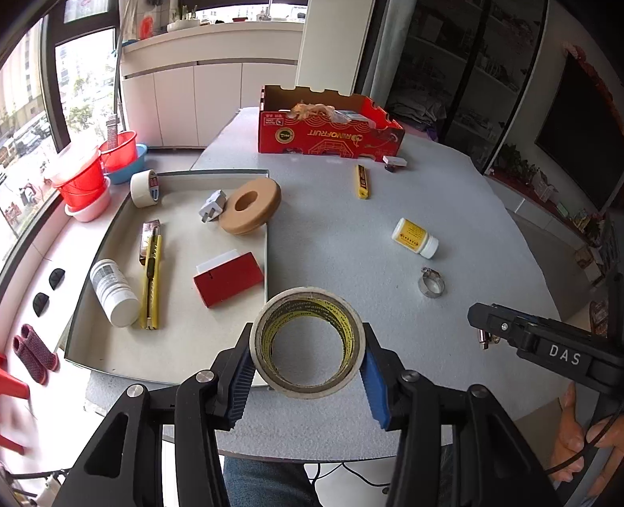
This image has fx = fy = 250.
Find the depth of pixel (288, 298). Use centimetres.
Approximately 10.3 centimetres.
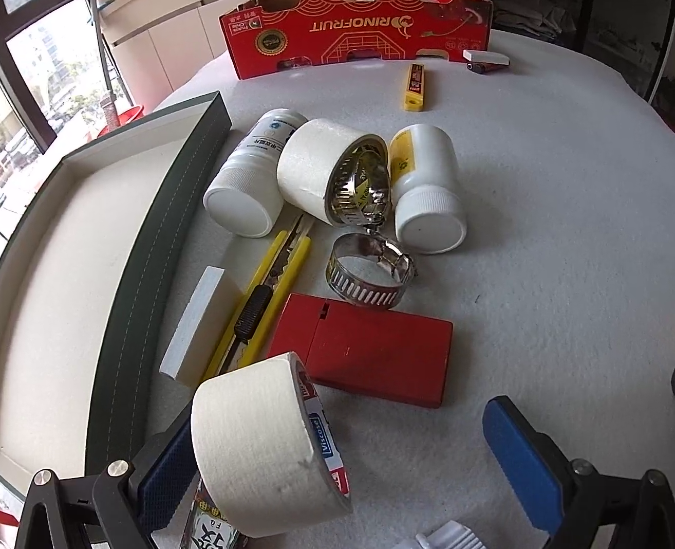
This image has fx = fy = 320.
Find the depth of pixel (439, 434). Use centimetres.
Approximately 10.1 centimetres.
